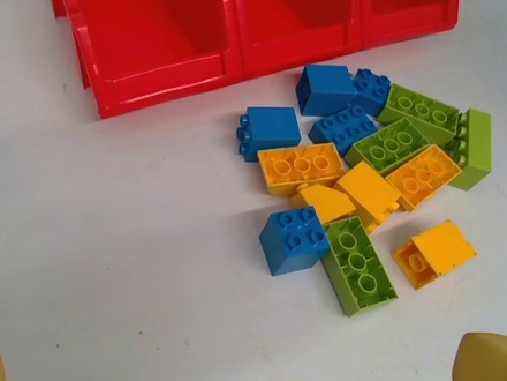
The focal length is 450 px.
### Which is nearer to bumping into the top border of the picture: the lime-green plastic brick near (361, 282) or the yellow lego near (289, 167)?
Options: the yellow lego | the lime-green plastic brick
the yellow lego

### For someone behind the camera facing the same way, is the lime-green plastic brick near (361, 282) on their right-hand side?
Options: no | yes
yes

